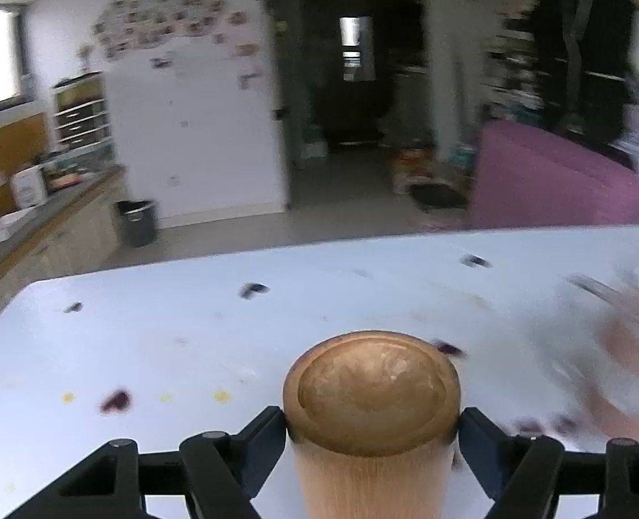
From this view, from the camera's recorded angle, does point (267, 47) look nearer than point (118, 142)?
Yes

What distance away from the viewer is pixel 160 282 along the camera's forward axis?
20.50 inches

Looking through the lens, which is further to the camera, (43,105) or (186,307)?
(43,105)

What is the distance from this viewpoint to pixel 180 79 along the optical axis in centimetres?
247.8

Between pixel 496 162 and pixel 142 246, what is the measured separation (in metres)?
2.194

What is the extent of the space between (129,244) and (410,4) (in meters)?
3.232

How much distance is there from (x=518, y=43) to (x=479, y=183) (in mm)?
734

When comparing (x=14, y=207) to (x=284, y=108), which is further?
(x=284, y=108)

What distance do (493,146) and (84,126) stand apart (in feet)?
8.161

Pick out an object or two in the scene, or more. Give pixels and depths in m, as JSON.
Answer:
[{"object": "wooden cup", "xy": [371, 431], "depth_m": 0.123}]

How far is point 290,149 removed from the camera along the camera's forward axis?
341.3cm

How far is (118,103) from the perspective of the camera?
8.241 ft

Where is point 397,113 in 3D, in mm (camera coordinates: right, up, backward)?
(718, 1438, -3945)

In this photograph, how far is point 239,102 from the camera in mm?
2564

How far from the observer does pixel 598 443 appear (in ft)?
0.700

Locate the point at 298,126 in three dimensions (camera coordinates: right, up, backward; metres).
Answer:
(-0.206, 1.214, -3.750)

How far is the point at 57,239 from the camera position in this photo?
191.4cm

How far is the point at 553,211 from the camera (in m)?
0.923
